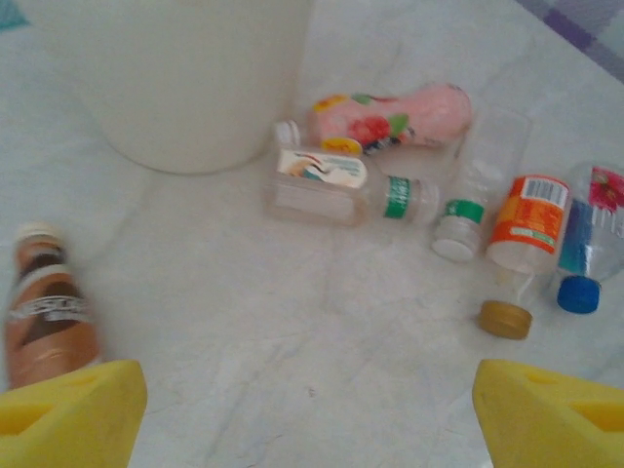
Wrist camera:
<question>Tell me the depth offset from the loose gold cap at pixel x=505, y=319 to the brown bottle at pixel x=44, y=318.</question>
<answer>approximately -57 mm</answer>
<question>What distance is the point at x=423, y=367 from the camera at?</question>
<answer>approximately 325 mm</answer>
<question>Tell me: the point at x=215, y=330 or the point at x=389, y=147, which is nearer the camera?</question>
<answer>the point at x=215, y=330</answer>
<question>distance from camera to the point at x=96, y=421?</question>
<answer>approximately 73 mm</answer>
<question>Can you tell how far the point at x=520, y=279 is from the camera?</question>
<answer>approximately 372 mm</answer>
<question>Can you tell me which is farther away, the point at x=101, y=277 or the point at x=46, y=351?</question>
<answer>the point at x=101, y=277</answer>
